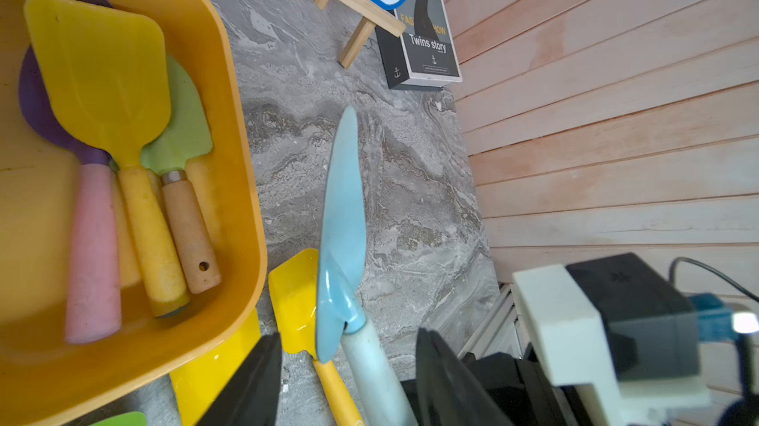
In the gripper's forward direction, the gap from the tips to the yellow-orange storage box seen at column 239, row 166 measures 13 centimetres.
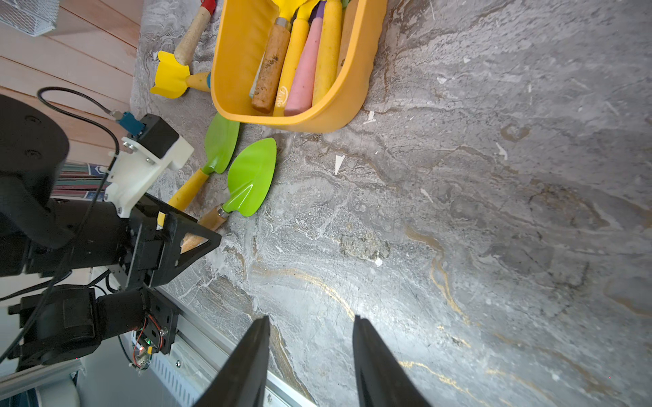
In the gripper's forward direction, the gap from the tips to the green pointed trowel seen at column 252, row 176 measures 19 centimetres.
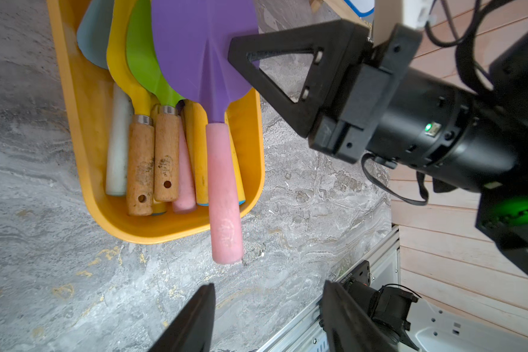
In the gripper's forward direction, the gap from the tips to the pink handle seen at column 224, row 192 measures 6 centimetres.
